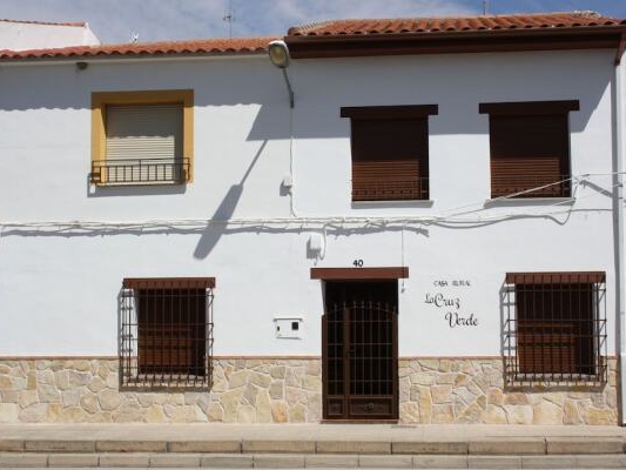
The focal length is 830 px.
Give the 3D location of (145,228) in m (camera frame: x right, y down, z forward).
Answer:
(-2.48, -0.10, 12.37)

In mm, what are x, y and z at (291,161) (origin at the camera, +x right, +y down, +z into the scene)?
(-309, -1073, 12186)

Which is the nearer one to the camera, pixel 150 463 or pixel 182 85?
pixel 150 463

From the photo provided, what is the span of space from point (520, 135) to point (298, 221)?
345cm

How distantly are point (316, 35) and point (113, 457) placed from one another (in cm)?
636

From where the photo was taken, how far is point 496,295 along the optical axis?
11.8 m

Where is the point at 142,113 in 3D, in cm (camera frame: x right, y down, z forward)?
(-259, -185, 1270)

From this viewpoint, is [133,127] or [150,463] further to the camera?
[133,127]

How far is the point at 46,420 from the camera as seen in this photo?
1235cm

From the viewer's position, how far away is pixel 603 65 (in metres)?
11.8

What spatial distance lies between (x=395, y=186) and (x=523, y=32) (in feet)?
9.18

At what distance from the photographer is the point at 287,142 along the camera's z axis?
40.1 ft

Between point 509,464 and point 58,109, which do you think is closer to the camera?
point 509,464

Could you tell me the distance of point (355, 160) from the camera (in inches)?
483

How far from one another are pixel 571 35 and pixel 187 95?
5599mm

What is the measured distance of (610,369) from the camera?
37.9 feet

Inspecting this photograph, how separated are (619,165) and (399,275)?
3452 millimetres

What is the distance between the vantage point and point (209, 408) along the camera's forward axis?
12.1 metres

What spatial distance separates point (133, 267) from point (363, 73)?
4440mm

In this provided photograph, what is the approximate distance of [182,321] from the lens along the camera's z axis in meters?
12.4

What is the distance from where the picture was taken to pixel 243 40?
14.2 metres
